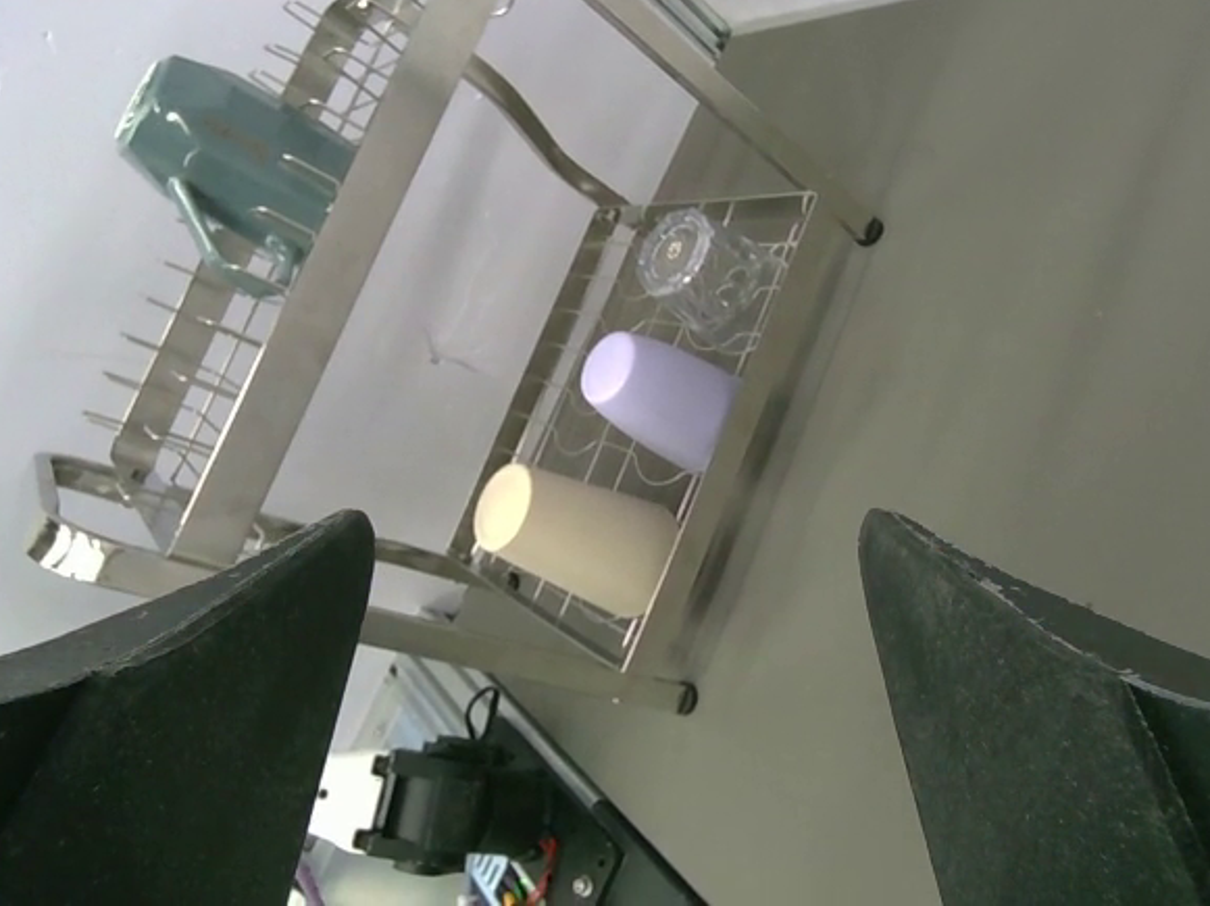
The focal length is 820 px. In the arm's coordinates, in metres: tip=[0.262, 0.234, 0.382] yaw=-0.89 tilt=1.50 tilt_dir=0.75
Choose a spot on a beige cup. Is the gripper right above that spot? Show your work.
Beige cup: pixel (600, 542)
Going straight down, the gripper lands at: (1179, 787)
Gap right in the picture ≈ -0.258 m
Gap up in the picture ≈ 0.165 m
Picture right, in the arm's axes = (cos(yaw), sin(yaw)) = (cos(-0.89), sin(-0.89)) = (0.629, -0.777)
Picture up, in the arm's axes = (-sin(yaw), cos(yaw)) = (0.777, 0.629)
Move = gap right * picture right + gap up * picture up = -0.258 * (0.629, -0.777) + 0.165 * (0.777, 0.629) = (-0.034, 0.304) m
Target = tip + move = (0.262, 0.234) + (-0.034, 0.304) = (0.228, 0.538) m
Distance to move = sqrt((-0.034)^2 + 0.304^2) = 0.306 m
Lined up (within 0.02 m)? 0.306 >= 0.02, so no
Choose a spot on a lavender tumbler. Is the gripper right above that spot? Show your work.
Lavender tumbler: pixel (665, 396)
Going straight down, the gripper lands at: (1179, 787)
Gap right in the picture ≈ -0.193 m
Gap up in the picture ≈ 0.248 m
Picture right, in the arm's axes = (cos(yaw), sin(yaw)) = (cos(-0.89), sin(-0.89)) = (0.629, -0.777)
Picture up, in the arm's axes = (-sin(yaw), cos(yaw)) = (0.777, 0.629)
Move = gap right * picture right + gap up * picture up = -0.193 * (0.629, -0.777) + 0.248 * (0.777, 0.629) = (0.071, 0.306) m
Target = tip + move = (0.262, 0.234) + (0.071, 0.306) = (0.333, 0.540) m
Distance to move = sqrt(0.071^2 + 0.306^2) = 0.314 m
Lined up (within 0.02 m)? 0.314 >= 0.02, so no
